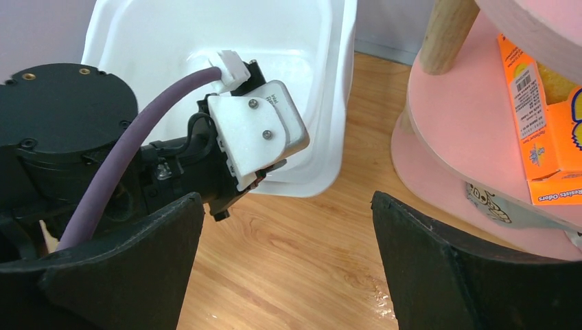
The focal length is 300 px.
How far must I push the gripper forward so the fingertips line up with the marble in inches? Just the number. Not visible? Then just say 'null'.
null
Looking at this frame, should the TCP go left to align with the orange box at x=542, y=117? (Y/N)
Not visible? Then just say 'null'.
N
